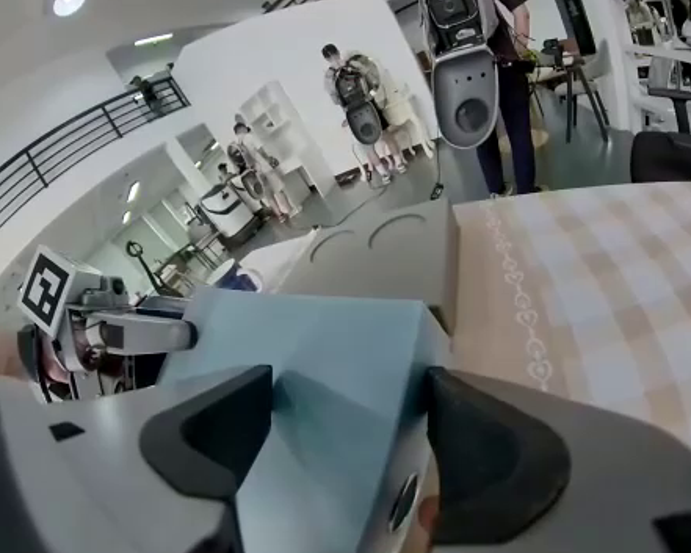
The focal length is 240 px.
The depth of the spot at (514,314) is 7.6 inches.
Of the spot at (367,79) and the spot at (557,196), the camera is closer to the spot at (557,196).
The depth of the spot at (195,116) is 149.2 inches.
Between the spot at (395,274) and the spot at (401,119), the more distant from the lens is the spot at (401,119).
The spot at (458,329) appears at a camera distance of 8.5 inches.
